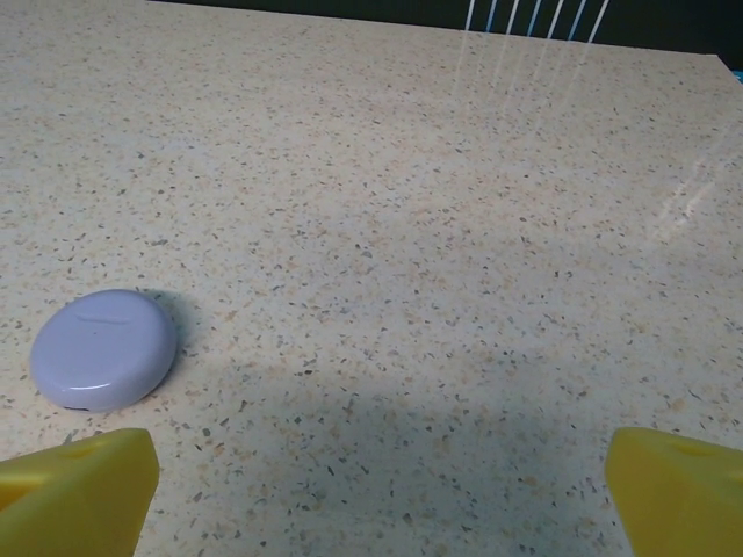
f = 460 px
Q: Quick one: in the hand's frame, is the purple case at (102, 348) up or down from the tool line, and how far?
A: 2.0 centimetres down.
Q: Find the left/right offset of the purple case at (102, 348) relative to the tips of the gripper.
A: 9.8 centimetres to the left.
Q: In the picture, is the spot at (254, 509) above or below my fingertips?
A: Below.
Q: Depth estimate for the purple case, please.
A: 16.1 centimetres.
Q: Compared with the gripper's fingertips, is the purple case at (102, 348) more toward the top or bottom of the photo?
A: Top.
